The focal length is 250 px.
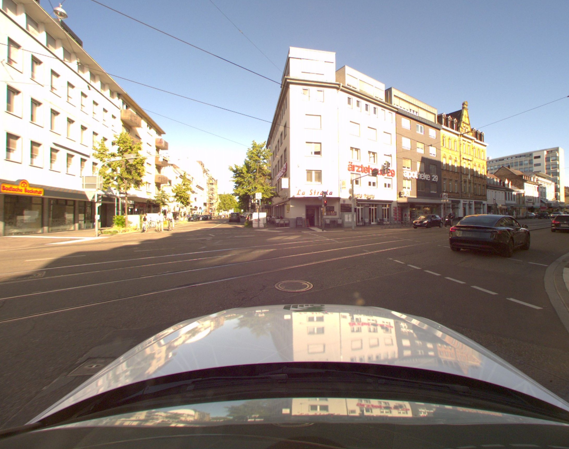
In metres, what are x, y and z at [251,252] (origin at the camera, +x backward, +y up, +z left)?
(-9.78, -1.03, 1.20)

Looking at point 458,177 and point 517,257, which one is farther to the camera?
point 458,177

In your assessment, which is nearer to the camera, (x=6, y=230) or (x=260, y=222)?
(x=6, y=230)

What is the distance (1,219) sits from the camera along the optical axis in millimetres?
17112

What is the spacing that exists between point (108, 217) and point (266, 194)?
60.6ft

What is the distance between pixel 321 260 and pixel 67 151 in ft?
84.8

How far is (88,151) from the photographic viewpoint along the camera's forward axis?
2565 cm

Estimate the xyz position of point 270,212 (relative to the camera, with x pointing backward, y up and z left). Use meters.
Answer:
(-50.59, 2.48, 2.61)

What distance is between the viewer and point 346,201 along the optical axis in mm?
28949

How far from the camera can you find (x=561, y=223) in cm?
1773

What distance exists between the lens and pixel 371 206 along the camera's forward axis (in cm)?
3158

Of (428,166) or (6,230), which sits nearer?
(6,230)

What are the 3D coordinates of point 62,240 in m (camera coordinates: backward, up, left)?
(-16.54, -0.90, 13.53)

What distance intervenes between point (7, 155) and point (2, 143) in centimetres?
99

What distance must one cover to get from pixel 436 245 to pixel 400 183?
26164 millimetres

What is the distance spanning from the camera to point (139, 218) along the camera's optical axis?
26.0m

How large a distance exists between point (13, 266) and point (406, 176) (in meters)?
38.0

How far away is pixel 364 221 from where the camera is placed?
30.8 meters

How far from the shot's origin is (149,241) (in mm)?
14888

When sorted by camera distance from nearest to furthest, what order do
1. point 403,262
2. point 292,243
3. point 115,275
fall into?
point 115,275 < point 403,262 < point 292,243

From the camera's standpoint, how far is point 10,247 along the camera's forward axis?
1324cm

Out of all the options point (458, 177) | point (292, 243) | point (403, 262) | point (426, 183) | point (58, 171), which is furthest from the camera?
point (458, 177)

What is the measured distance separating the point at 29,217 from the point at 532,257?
28921 mm
